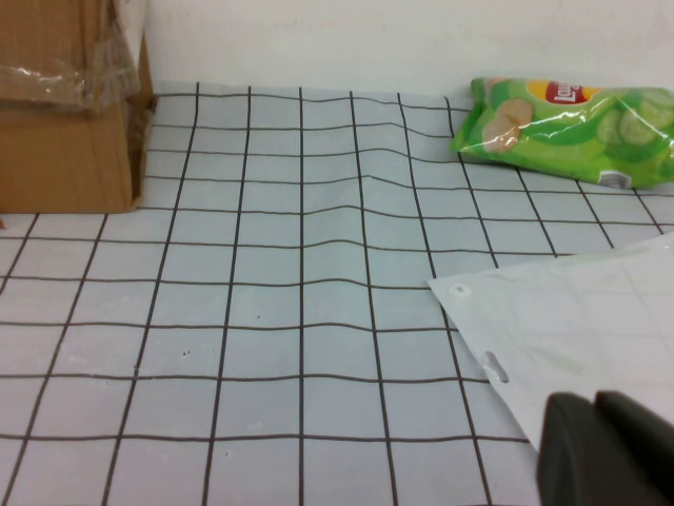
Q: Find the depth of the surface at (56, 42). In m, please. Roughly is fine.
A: 0.33 meters
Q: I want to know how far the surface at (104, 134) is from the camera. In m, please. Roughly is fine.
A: 0.38 meters
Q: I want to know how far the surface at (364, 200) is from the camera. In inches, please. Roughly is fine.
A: 18 inches
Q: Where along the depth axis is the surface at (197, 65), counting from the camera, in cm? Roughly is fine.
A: 54 centimeters
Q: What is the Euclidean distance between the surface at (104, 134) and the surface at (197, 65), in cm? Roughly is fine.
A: 18 centimeters
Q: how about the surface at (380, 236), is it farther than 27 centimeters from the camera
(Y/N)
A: Y
